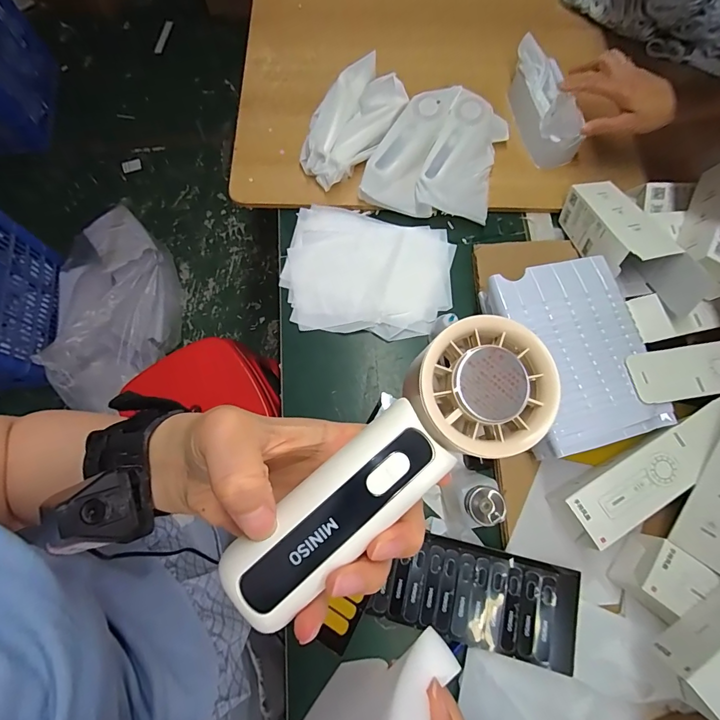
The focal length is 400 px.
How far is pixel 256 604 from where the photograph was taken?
15.0cm

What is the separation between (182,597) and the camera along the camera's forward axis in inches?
15.04

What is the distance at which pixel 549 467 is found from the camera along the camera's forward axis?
0.532 meters

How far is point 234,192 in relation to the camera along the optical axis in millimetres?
650

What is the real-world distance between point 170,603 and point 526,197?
0.726 metres

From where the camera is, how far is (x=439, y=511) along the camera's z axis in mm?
538

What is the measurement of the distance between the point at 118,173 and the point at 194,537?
1.551m

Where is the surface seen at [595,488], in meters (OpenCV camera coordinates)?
(0.276, 0.150, 0.468)

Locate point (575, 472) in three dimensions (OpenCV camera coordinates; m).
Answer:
(0.284, 0.148, 0.528)

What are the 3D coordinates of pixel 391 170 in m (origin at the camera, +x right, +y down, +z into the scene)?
(0.051, -0.301, 0.638)

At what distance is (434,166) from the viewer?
0.628m

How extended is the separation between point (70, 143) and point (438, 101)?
1556mm

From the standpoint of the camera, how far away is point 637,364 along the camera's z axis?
1.604 feet

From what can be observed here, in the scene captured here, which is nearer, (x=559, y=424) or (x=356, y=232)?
(x=559, y=424)

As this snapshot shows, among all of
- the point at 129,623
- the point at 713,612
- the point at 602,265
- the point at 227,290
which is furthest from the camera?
the point at 227,290

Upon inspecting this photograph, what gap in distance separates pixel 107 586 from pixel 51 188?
1696mm

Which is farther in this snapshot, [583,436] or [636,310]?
[636,310]

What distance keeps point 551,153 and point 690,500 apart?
0.535m

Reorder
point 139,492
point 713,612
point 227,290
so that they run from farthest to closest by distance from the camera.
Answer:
1. point 227,290
2. point 713,612
3. point 139,492

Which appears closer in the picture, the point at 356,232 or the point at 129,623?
the point at 129,623

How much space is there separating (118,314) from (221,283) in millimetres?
336

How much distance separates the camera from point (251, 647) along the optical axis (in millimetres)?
546

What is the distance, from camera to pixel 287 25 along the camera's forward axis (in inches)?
29.24
